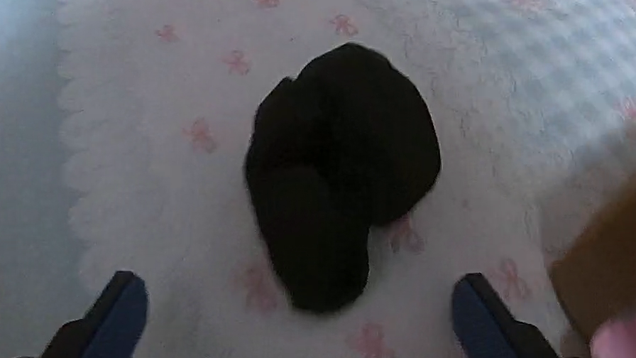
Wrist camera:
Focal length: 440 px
In the real world, how wide is the black rolled sock? A rough figure will do. Say it as you would aloud.

Two inches

Need depth of the black rolled sock from the camera. A rough figure will do. Say it as you would aloud.

Four inches

